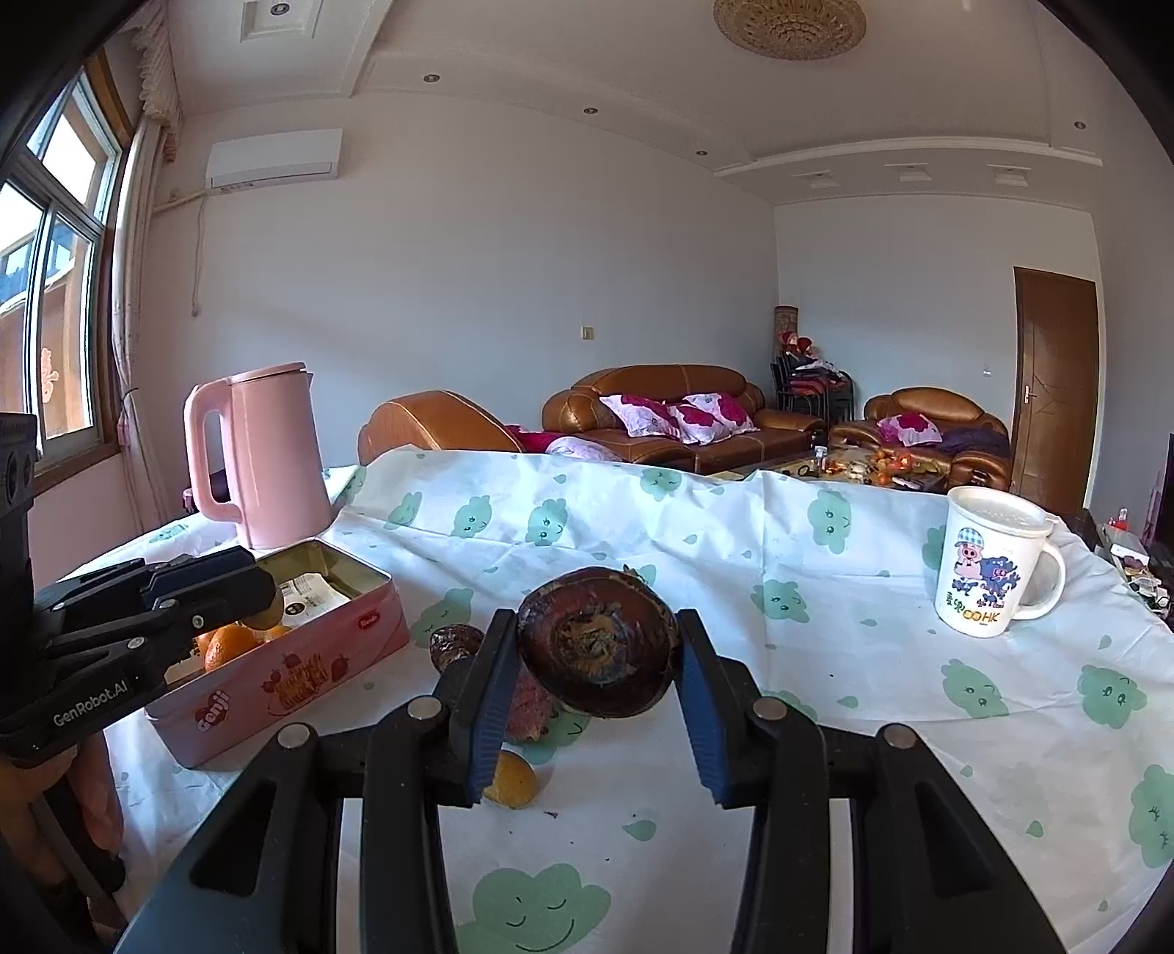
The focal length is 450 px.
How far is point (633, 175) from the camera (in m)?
2.867
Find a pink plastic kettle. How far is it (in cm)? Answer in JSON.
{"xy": [279, 505], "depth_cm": 44.5}
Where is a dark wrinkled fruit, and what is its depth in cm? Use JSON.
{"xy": [596, 637], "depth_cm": 10.5}
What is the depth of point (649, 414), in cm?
260.2
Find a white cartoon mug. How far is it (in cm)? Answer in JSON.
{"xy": [976, 577], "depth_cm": 23.6}
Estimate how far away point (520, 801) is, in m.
0.162
